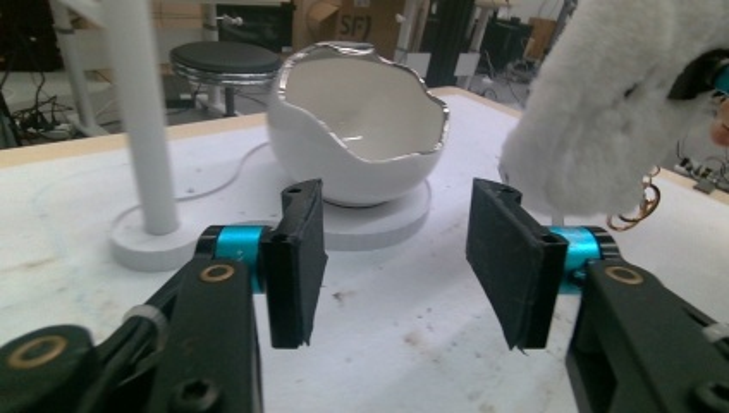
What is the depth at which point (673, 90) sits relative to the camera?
19.7 cm

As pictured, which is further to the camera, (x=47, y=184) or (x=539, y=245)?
(x=47, y=184)

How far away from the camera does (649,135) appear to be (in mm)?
205

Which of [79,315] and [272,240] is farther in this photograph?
[79,315]

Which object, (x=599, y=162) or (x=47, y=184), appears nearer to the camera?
(x=599, y=162)

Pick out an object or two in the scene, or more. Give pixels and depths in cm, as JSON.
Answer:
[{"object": "bowl", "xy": [358, 129], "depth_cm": 34.3}, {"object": "pouch", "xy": [619, 104], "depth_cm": 19.4}, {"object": "post", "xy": [141, 110], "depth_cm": 19.5}]

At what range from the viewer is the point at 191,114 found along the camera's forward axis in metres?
2.010

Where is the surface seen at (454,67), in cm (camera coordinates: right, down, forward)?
(37.3, -57.6, 154.8)

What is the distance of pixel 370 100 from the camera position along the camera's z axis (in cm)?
33.0

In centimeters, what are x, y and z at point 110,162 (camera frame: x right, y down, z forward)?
(-21.7, -3.8, 31.7)

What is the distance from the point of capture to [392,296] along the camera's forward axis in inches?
9.54

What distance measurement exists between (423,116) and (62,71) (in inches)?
101.15

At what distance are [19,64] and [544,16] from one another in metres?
4.503

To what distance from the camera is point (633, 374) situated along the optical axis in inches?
2.03

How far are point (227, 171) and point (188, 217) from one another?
0.077m

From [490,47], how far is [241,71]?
11.532ft

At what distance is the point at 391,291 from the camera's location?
9.68 inches

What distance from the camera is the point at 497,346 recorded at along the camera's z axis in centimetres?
22.2
